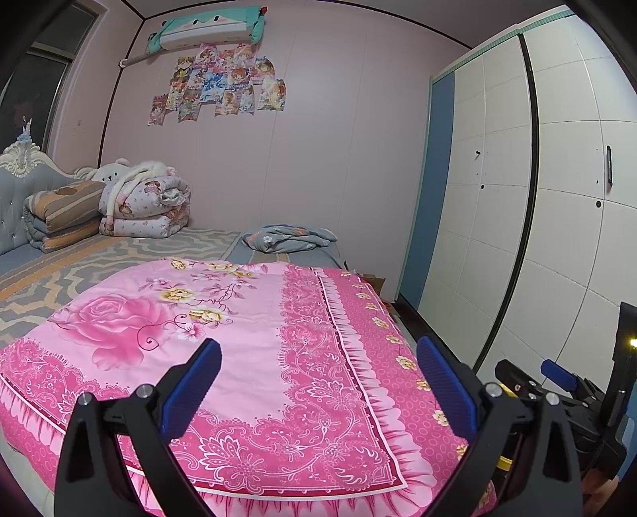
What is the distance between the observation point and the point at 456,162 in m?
1.28

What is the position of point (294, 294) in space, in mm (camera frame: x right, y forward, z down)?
(-73, 735, 72)

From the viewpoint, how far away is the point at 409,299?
184.8cm

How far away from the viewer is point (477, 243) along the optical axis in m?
1.10

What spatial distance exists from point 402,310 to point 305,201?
3.858 feet

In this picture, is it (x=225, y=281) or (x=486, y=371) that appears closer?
(x=225, y=281)

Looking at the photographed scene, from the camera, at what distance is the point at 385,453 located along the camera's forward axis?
246 millimetres

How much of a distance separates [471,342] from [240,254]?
1307 mm

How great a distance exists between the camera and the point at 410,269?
1887mm

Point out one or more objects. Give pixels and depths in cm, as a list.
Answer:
- grey blanket [291, 237]: 141.2 cm
- pink flowered bedspread [247, 318]: 55.4 cm

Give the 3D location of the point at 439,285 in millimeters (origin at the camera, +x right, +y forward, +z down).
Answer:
(783, 1451, 97)

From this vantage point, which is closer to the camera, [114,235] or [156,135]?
[114,235]

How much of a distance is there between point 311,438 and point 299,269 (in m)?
0.77

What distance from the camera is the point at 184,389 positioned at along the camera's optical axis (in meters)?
0.07

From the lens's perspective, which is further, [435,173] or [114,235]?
[435,173]

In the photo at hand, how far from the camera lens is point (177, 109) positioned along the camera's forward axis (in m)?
1.46

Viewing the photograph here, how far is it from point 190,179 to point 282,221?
84.6 cm

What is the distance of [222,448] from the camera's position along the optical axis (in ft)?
0.71
